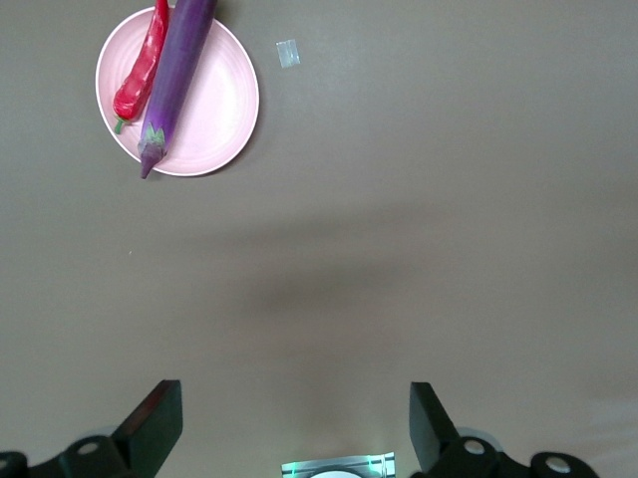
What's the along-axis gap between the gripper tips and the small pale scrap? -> 35.0 cm
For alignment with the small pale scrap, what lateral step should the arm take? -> Left: 3.6 cm
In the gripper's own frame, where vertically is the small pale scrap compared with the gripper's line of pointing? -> Up: 27.5 cm
